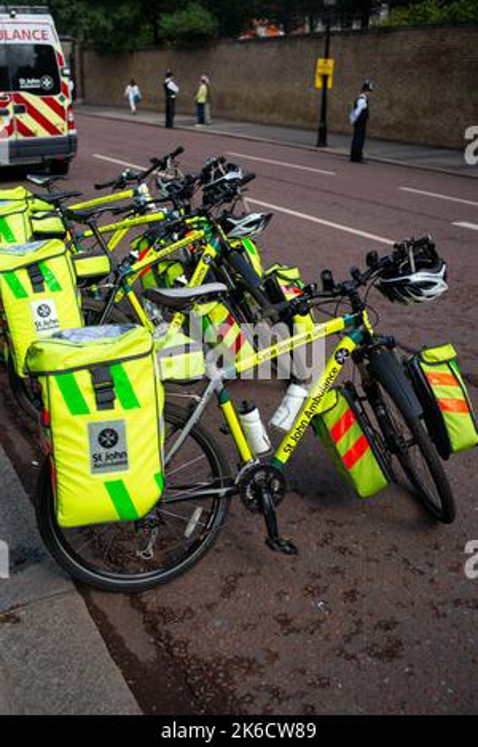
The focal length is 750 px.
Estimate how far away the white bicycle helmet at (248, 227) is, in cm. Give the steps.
Endpoints: (224, 225), (269, 222)
True size ~ 31.7 cm
Size in pixels = sqrt((269 - 224)**2 + (225 - 222)**2) = 45 px
Distance = focal length * true size / size in pixels = 750 * 31.7 / 45 = 528.3 cm
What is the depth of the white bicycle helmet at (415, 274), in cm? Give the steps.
Endpoints: (375, 284), (448, 284)
True size ~ 32.3 cm
Size in pixels = 448 - 375 = 73 px
Distance = focal length * true size / size in pixels = 750 * 32.3 / 73 = 331.8 cm
